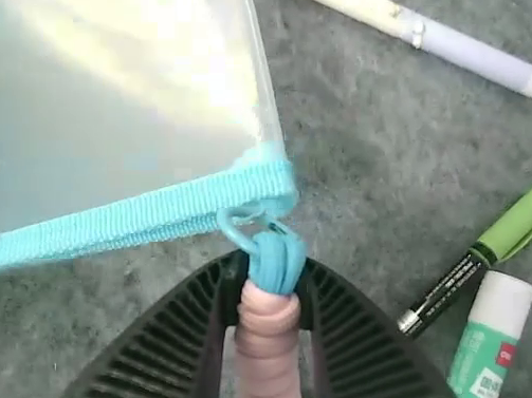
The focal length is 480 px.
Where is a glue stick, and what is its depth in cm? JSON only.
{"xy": [489, 343], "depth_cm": 18.4}
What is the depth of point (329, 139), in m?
0.208
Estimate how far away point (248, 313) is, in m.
0.117
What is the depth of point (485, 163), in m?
0.210
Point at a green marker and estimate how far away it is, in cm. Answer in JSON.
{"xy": [483, 256], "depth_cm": 19.9}
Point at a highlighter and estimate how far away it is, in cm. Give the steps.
Position in the image: (399, 23)
Opposite edges: (399, 38), (411, 11)
Span in pixels = √((411 − 399)² + (38 − 11)²) = 30 px
True span ≈ 1.3 cm
Distance from the camera = focal length × true span / span in pixels = 480 × 1.3 / 30 = 20.8 cm
